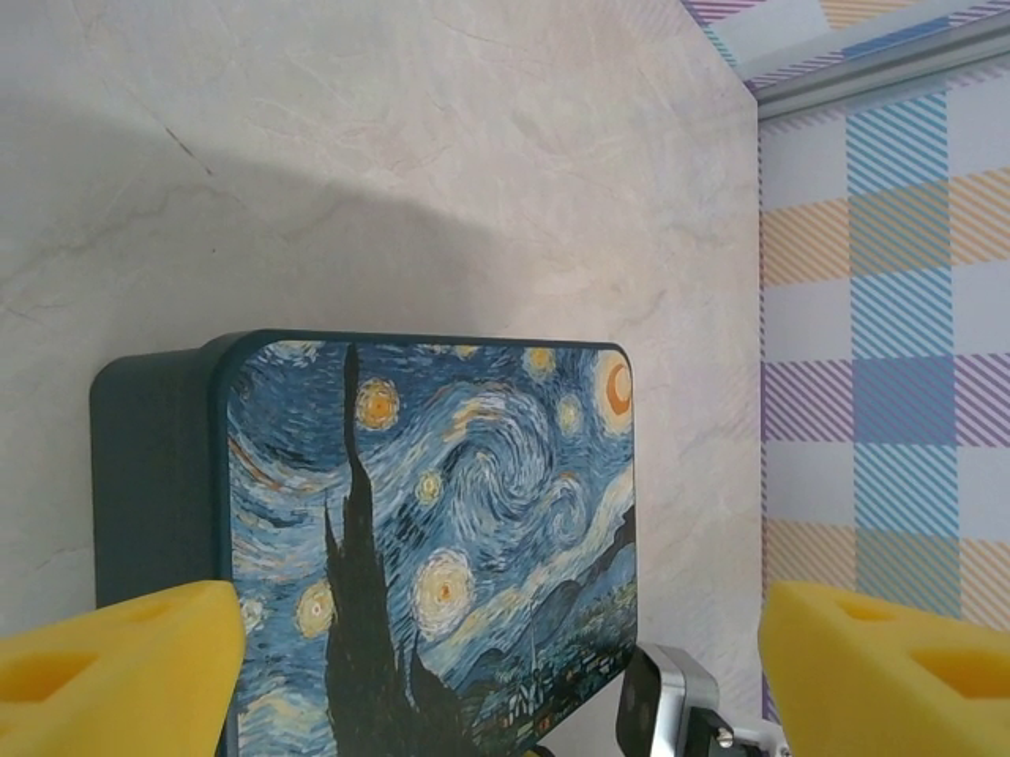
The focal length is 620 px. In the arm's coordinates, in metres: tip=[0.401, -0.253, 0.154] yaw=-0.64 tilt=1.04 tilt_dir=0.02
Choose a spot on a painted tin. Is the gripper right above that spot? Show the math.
Painted tin: at (444, 475)
Spot straight below the gripper: (281, 571)
Gap right in the image ≈ 0.047 m
Gap up in the image ≈ 0.017 m
Image right, in the arm's axes = (cos(yaw), sin(yaw)) = (cos(-0.64), sin(-0.64)) = (0.802, -0.597)
Image up, in the arm's axes = (-sin(yaw), cos(yaw)) = (0.597, 0.802)
Move = gap right × image right + gap up × image up = 0.047 × (0.802, -0.597) + 0.017 × (0.597, 0.802) = (0.048, -0.014) m
Goal = tip + move = (0.401, -0.253) + (0.048, -0.014) = (0.449, -0.267) m
Distance to move = √(0.048² + (-0.014)²) = 0.050 m
Lined up (within 0.02 m)? 0.050 ≥ 0.02, so no
